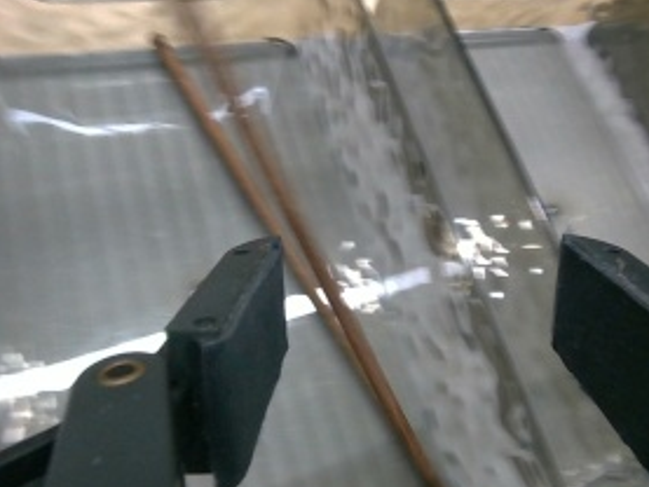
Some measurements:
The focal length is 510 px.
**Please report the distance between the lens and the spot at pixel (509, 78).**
30.5 cm

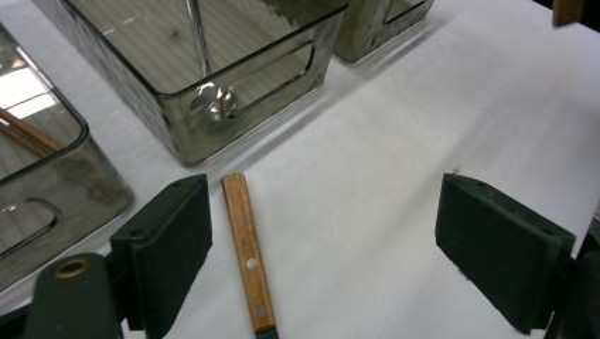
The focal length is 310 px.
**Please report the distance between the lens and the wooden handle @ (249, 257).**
18.7 cm

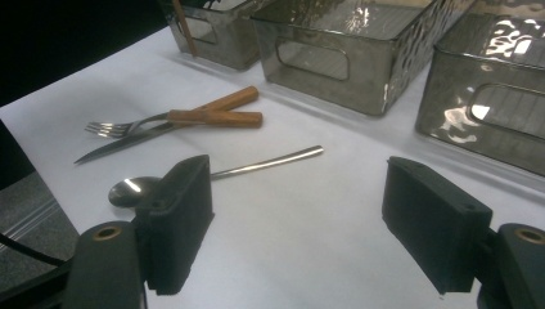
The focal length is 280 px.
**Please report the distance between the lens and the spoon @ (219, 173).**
24.6 cm

